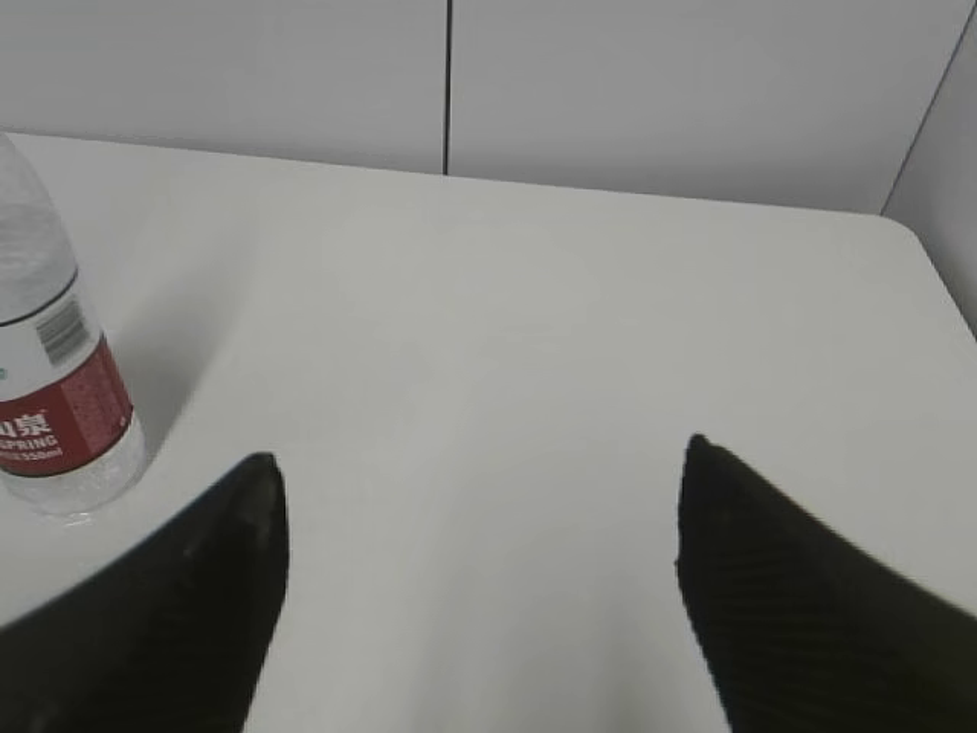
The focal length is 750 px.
Compared with the jaws, is the red label on the left or the right? Answer: left
Tell me how much farther the gripper must advance to line up with the red label. Answer: ~7.2 inches
